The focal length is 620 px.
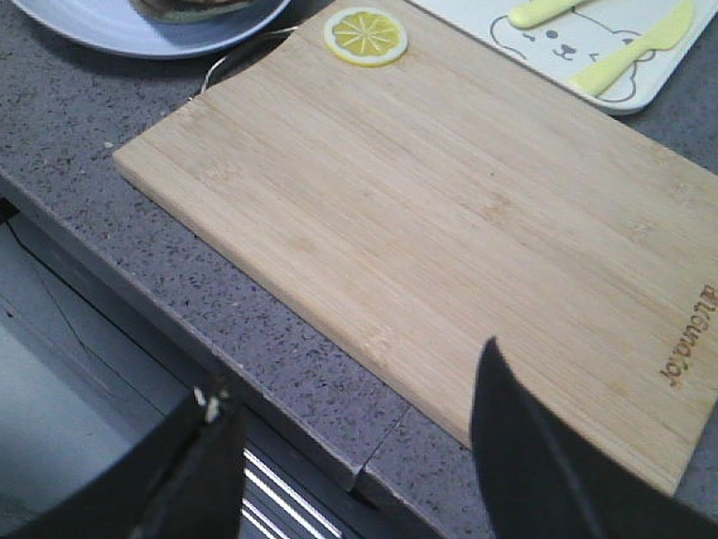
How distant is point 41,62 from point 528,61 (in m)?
0.335

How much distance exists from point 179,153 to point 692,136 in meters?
0.342

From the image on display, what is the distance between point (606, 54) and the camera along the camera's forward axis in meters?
0.463

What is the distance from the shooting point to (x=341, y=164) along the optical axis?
0.363 metres

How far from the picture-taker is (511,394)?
0.101 metres

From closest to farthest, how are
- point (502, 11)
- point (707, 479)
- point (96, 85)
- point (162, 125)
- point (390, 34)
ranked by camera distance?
1. point (707, 479)
2. point (162, 125)
3. point (96, 85)
4. point (390, 34)
5. point (502, 11)

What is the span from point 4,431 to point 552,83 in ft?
3.585

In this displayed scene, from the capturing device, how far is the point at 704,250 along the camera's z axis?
0.359 m

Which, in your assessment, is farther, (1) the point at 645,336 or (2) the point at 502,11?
(2) the point at 502,11

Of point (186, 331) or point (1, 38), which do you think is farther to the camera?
point (1, 38)

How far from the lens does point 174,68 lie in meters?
0.413

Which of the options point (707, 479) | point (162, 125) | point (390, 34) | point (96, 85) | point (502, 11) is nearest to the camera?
point (707, 479)

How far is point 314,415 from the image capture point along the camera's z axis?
30.0 centimetres

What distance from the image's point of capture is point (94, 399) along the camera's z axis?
44.97 inches

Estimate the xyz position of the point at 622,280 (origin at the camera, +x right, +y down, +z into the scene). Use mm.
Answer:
(142, 6, 342)

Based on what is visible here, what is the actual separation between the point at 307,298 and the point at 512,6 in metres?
0.311

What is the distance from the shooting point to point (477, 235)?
347 mm

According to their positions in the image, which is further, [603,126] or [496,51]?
[496,51]

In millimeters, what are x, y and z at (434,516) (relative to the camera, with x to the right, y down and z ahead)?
(34, 110, 284)

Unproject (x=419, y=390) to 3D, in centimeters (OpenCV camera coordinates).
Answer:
(2.9, 5.7, 29.8)

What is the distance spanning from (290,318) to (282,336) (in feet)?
0.035

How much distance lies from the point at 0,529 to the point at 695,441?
3.571 feet

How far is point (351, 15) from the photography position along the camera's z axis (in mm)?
430
